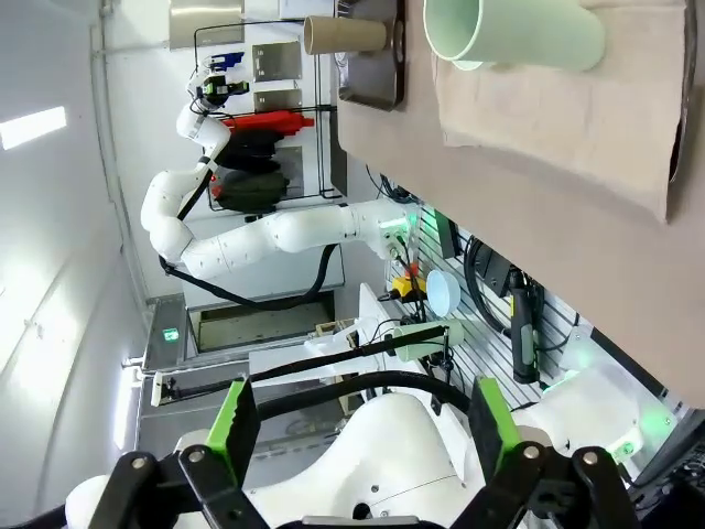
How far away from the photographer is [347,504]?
0.381m

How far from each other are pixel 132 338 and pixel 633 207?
469.9 centimetres

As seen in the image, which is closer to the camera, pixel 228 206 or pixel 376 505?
pixel 376 505

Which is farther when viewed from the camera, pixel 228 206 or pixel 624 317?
pixel 228 206

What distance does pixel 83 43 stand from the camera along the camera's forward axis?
2784mm

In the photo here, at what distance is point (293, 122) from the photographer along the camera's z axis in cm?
398.6

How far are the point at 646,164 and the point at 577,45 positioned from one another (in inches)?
4.68

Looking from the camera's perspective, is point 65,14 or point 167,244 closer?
point 167,244

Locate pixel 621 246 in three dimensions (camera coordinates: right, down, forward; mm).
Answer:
(259, -27, 333)

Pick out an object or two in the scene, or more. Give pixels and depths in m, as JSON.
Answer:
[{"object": "mint cup", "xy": [518, 33], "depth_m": 0.249}]

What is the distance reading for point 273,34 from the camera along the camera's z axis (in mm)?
3585

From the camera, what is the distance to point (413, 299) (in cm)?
109.2

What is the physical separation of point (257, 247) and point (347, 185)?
3393 millimetres

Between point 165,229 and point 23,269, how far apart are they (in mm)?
2134

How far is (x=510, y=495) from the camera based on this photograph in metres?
0.075

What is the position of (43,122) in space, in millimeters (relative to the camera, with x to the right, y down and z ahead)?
(-2529, -1218, 2334)

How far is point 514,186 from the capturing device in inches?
18.79

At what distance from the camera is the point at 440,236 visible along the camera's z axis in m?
0.950
